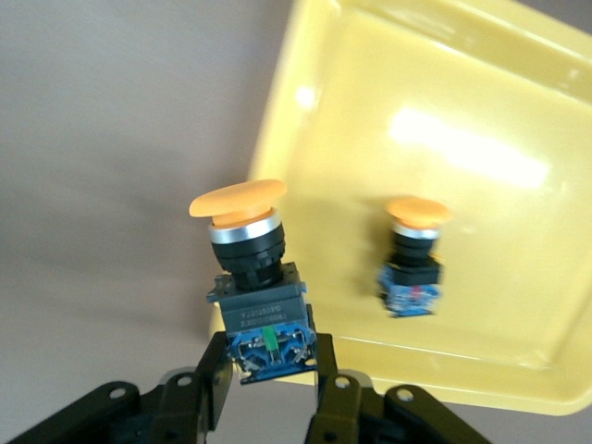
point (x=65, y=232) camera range:
22.4 centimetres
point (x=333, y=296) camera distance:
26.6 centimetres
more remote of point (x=168, y=397) and point (x=340, y=265):
point (x=340, y=265)
point (x=168, y=397) → point (x=340, y=265) length:
16.7 centimetres
camera-to-point (x=53, y=175) distance:
21.3 centimetres
estimated depth of point (x=114, y=28):
19.6 centimetres
distance camera to point (x=347, y=218):
24.9 centimetres
